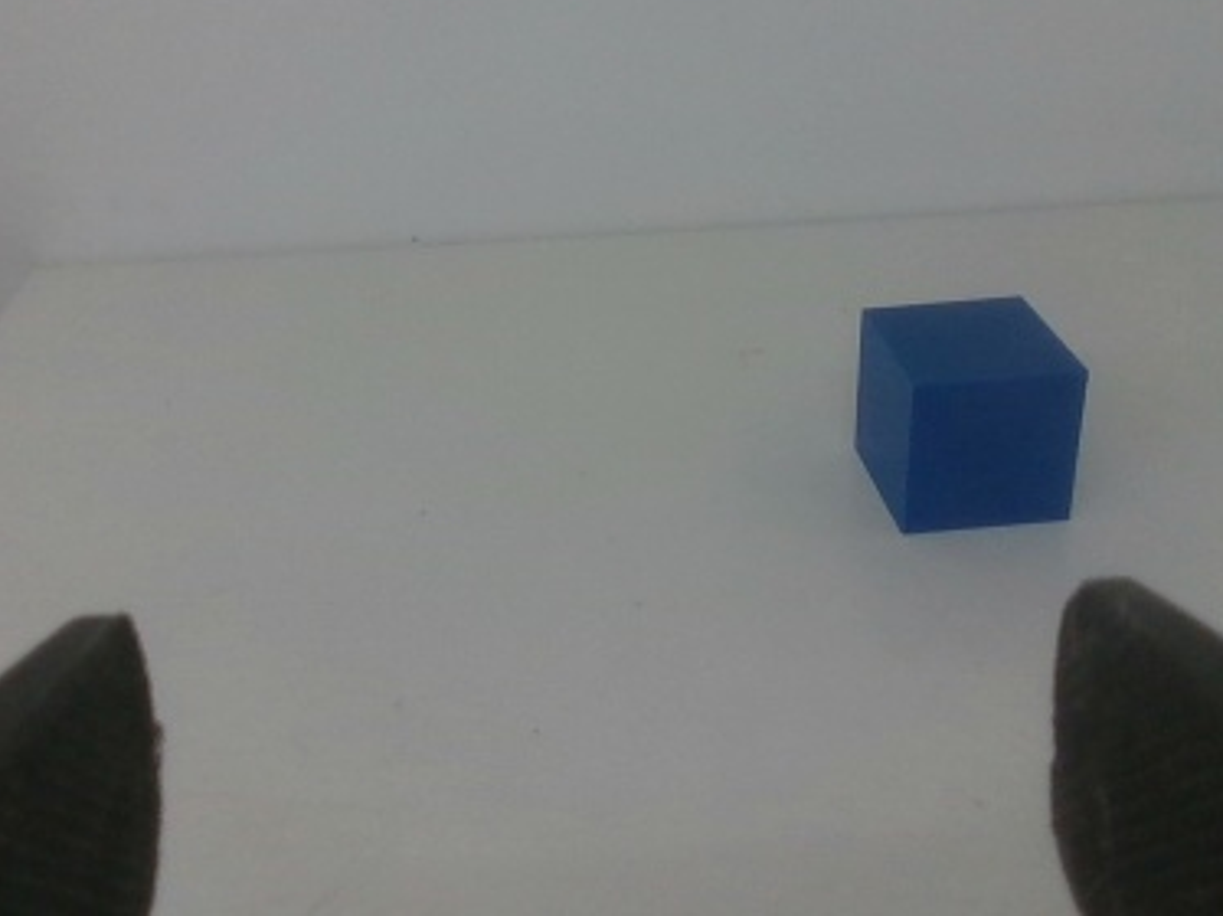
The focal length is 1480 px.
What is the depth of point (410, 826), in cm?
34.6
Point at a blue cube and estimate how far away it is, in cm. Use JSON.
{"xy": [972, 377], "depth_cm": 42.1}
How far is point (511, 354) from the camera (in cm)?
55.0
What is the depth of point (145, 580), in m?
0.435
